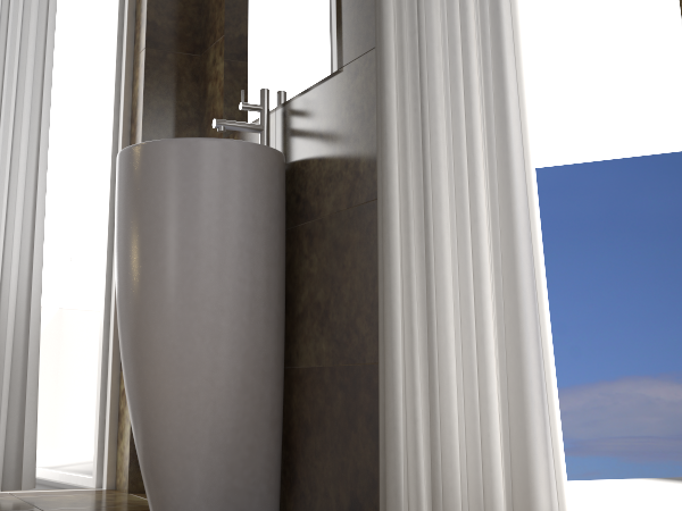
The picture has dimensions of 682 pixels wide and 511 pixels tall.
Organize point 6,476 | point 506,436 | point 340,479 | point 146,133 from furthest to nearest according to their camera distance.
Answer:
1. point 146,133
2. point 6,476
3. point 340,479
4. point 506,436

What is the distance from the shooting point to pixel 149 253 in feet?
7.85

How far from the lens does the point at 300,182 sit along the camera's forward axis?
2.58m

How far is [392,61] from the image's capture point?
2148mm

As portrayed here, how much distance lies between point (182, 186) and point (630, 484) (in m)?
2.39

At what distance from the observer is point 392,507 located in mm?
2004

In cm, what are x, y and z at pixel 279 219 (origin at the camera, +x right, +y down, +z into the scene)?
(-16, -9, 252)

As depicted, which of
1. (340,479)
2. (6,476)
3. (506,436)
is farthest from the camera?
(6,476)

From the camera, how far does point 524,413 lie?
1686 mm

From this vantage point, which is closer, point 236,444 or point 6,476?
point 236,444

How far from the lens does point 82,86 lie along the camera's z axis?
367cm

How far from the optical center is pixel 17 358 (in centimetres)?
289

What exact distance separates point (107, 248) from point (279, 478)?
1155 millimetres

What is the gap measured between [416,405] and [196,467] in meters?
0.67

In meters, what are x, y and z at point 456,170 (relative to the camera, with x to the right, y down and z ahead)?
(0.22, -0.16, 1.88)

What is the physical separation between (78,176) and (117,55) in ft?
1.64

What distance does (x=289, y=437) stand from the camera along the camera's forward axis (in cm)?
257

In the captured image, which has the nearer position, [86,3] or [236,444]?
[236,444]

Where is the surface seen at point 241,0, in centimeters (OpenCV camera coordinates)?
(-31, -80, 301)

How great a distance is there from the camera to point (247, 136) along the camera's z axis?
9.60 feet

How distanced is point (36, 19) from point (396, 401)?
1.83 meters

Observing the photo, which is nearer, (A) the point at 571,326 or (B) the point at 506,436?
(B) the point at 506,436

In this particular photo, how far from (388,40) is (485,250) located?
58 centimetres
